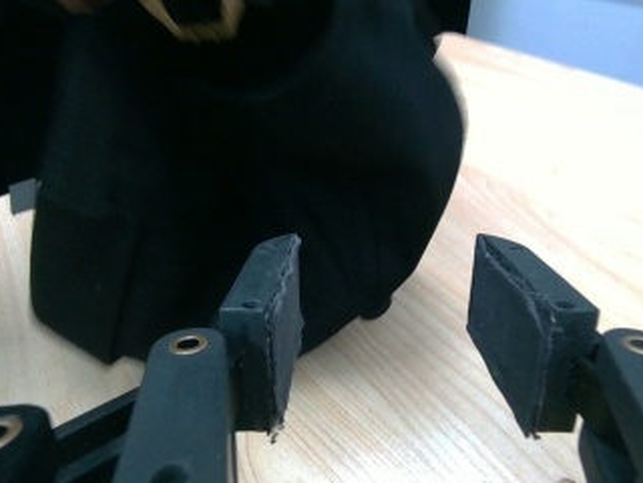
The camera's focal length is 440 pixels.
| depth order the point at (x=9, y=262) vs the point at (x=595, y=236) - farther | point at (x=9, y=262) |
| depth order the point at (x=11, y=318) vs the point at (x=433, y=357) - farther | point at (x=11, y=318) |
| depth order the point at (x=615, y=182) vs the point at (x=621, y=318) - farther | point at (x=615, y=182) |
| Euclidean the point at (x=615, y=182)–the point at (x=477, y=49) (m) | 0.288 |
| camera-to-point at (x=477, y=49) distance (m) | 0.523 |
